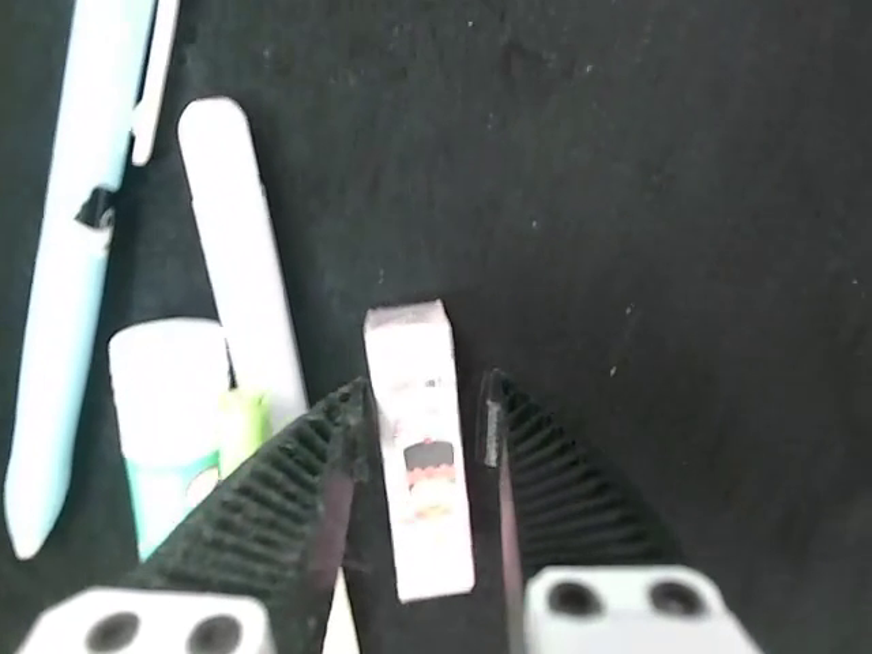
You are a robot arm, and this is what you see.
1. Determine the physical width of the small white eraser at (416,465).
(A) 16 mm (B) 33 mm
(A) 16 mm
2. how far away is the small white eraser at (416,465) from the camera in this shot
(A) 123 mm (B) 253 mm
(A) 123 mm
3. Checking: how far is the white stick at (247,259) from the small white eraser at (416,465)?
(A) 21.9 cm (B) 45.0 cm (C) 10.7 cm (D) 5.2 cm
(D) 5.2 cm
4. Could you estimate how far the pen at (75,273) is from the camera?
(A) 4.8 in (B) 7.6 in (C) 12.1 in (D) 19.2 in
(A) 4.8 in
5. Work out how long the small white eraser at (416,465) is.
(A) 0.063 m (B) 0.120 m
(A) 0.063 m
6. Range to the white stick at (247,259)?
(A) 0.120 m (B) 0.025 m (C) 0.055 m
(A) 0.120 m
